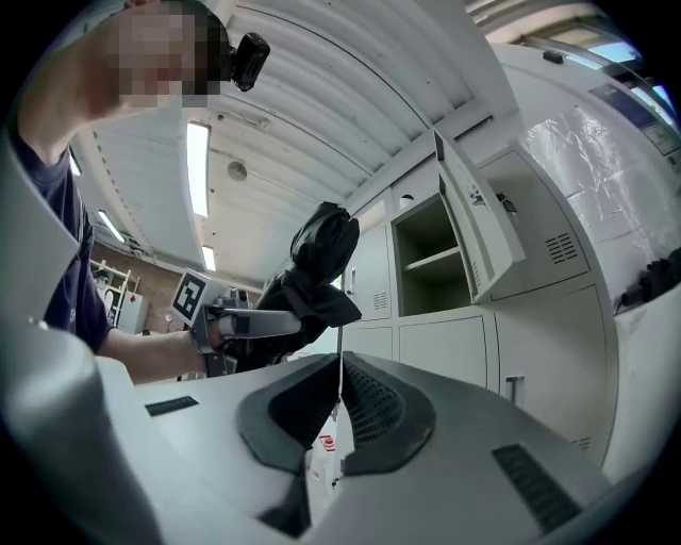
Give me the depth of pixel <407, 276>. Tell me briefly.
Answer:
I'd estimate 0.63 meters.
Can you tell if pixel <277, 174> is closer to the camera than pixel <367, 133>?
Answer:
no
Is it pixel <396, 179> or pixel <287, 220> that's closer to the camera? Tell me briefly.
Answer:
The closer one is pixel <396, 179>.
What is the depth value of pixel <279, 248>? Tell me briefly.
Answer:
2.98 meters.
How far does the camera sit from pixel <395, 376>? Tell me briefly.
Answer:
About 0.07 meters from the camera.
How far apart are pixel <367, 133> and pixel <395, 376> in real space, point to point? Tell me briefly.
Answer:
Roughly 1.71 meters.
